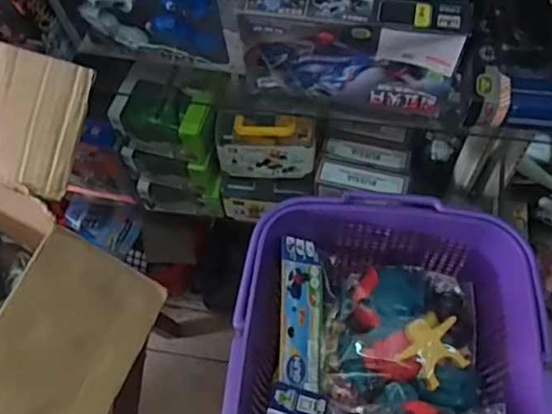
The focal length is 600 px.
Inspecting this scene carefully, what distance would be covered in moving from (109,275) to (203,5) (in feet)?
0.991

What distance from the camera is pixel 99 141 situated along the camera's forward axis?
891 mm

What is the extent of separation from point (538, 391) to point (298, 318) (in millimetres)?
245

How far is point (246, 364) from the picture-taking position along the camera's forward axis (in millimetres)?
578

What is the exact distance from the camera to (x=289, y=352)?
0.641m

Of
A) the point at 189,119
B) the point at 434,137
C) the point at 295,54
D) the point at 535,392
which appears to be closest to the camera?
the point at 535,392

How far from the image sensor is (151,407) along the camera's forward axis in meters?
1.456

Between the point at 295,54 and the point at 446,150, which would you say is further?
the point at 446,150

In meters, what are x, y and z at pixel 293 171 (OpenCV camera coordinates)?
(0.026, -0.052, 0.874)

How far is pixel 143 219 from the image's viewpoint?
1.225 m

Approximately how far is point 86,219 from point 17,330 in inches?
28.49

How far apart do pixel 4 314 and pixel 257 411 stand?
0.904 ft

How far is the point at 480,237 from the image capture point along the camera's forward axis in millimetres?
617

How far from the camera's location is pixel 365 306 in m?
0.669

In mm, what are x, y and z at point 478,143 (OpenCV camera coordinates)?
(416, -130, 1240)

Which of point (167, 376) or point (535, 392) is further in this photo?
point (167, 376)

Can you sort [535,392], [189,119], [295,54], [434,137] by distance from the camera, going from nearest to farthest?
[535,392]
[295,54]
[189,119]
[434,137]

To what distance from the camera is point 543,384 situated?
1.815 feet

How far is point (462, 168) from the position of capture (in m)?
1.310

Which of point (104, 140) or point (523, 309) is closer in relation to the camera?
point (523, 309)

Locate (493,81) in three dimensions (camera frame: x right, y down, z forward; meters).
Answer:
(0.202, -0.117, 0.562)

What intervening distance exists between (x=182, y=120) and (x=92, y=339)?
0.335 meters

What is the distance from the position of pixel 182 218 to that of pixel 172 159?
35.9 cm
